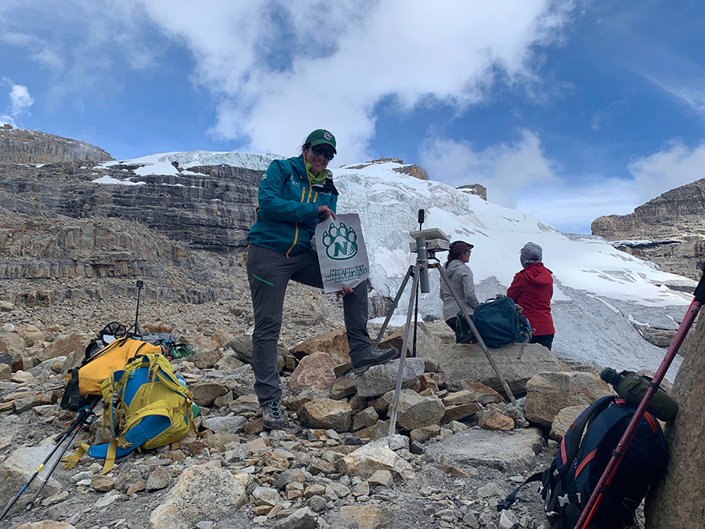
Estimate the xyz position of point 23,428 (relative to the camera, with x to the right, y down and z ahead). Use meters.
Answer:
(-2.32, 1.15, 2.87)

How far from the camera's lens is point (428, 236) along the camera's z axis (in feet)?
11.9

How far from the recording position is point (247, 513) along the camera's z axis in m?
1.75

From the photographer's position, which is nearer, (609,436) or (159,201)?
(609,436)

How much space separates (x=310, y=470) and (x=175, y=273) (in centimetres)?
2240

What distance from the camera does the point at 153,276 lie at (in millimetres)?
20766

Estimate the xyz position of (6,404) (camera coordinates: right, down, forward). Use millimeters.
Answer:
(-2687, 1089, 3162)

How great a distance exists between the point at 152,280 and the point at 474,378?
65.4 feet

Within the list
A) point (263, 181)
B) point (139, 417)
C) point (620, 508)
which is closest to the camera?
point (620, 508)

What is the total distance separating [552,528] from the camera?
157 cm

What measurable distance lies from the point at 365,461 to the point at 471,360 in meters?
2.17

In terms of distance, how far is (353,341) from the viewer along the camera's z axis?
128 inches

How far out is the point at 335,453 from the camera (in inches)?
89.4

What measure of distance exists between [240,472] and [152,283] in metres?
20.0

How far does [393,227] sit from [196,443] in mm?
27630

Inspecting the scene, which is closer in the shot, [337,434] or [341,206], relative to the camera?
[337,434]

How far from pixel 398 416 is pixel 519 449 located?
76 cm

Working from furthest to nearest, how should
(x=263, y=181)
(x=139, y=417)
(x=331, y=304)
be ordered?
(x=331, y=304) → (x=263, y=181) → (x=139, y=417)

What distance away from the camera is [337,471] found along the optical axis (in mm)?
2111

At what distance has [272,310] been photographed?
290 centimetres

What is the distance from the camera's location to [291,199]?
3.04 m

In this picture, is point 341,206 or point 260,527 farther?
point 341,206

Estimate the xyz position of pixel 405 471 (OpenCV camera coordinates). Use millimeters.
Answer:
(273, 1069, 2104)
